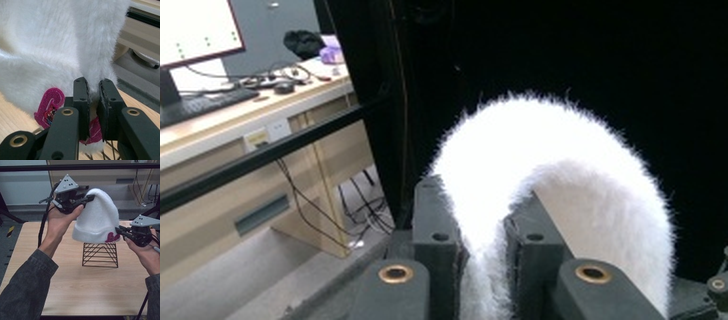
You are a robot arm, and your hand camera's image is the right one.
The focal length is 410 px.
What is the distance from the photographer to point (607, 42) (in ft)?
3.82

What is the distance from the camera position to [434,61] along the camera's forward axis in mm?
1463

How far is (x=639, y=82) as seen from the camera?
1157mm

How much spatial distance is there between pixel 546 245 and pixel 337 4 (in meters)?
1.35

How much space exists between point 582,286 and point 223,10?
1.80m

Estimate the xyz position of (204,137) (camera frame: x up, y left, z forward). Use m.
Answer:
(0.069, 0.722, 1.210)

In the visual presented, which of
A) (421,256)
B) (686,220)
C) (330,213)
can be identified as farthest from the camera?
(330,213)

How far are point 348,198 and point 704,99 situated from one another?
1651mm

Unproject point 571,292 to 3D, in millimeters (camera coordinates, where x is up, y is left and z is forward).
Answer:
(-21, -20, 65)

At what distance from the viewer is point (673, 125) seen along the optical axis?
115.0 cm

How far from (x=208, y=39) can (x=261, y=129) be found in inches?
18.75

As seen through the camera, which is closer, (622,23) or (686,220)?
(622,23)

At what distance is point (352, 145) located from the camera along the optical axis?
175.3 centimetres

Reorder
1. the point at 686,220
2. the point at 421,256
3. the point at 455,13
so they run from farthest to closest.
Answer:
the point at 455,13 > the point at 686,220 > the point at 421,256

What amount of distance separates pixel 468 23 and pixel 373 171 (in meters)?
1.22

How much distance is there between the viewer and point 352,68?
4.481 ft

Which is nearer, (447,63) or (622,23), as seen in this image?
(622,23)

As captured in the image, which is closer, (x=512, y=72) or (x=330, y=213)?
(x=512, y=72)

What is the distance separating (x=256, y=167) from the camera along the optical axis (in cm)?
102.7

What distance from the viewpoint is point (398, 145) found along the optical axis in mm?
1504

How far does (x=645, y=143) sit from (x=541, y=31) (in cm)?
44.8

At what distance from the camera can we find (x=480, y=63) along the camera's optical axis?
4.701ft

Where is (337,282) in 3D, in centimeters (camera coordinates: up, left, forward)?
(-49.1, 42.3, 159.0)
